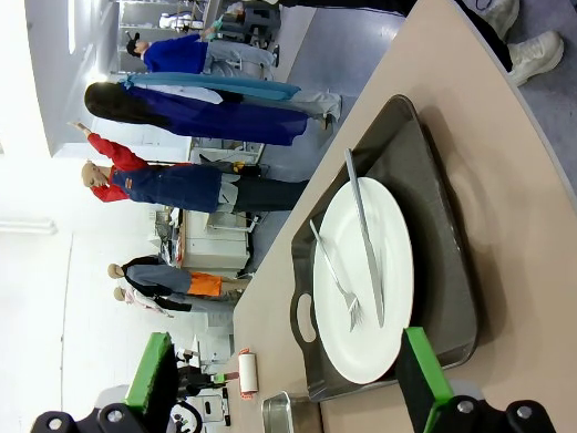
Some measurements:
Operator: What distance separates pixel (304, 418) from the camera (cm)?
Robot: That's 58.7 cm.
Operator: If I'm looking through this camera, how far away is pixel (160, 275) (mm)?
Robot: It's 4239 mm away.
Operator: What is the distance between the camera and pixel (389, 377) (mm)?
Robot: About 417 mm from the camera.
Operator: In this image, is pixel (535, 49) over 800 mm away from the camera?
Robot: yes
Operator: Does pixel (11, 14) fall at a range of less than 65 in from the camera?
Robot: no
